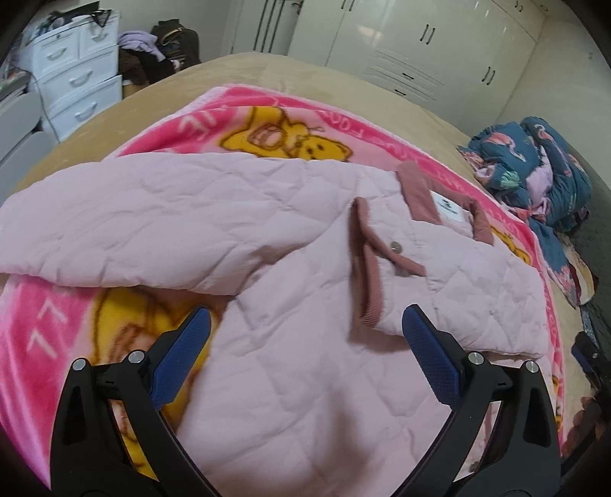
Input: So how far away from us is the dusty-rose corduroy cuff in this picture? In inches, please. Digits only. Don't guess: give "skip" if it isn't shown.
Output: 7.8
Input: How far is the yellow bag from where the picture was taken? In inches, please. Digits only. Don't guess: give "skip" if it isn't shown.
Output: skip
